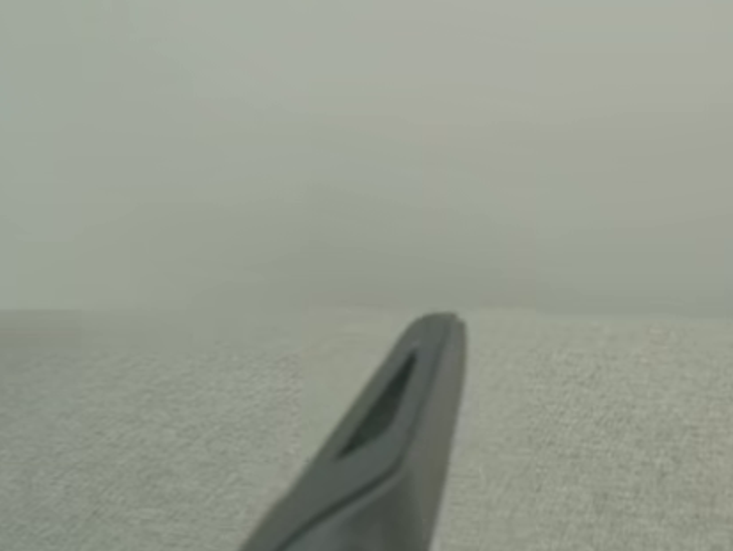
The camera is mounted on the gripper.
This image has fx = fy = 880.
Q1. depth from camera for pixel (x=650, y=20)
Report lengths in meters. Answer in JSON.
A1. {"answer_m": 0.569}

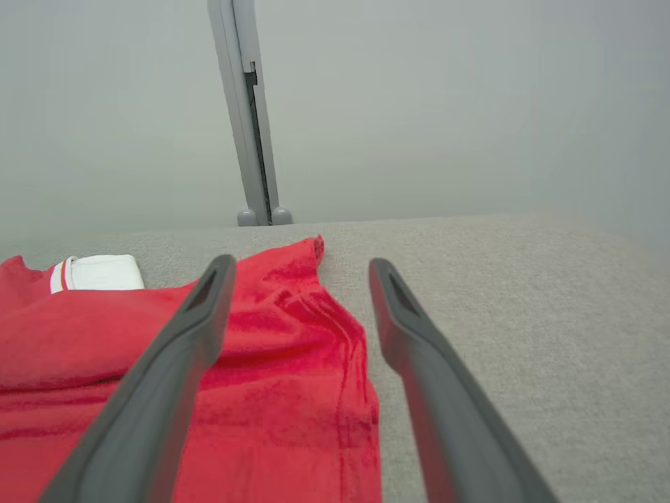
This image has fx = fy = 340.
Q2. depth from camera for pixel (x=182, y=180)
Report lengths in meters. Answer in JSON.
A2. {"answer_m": 0.618}

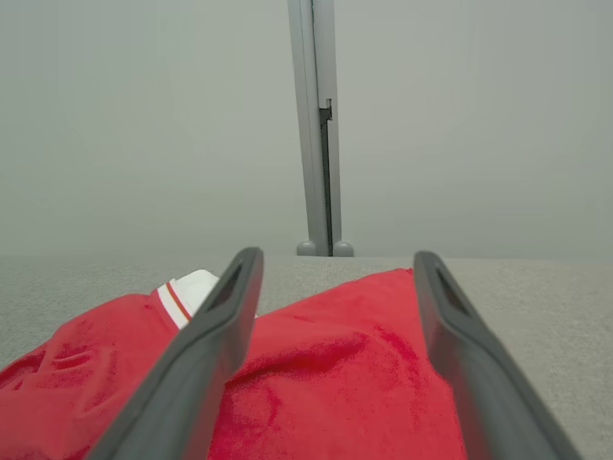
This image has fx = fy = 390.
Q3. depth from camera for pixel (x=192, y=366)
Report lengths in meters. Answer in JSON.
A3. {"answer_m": 0.071}

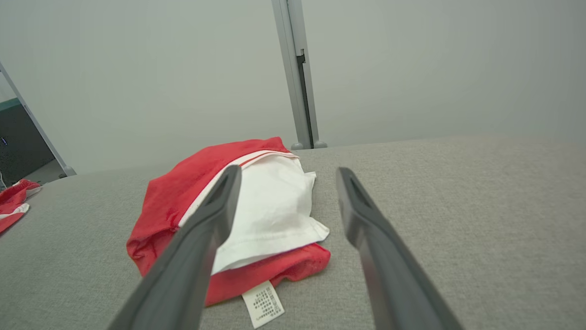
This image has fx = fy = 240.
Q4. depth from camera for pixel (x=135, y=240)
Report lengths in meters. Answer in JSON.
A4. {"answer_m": 0.202}

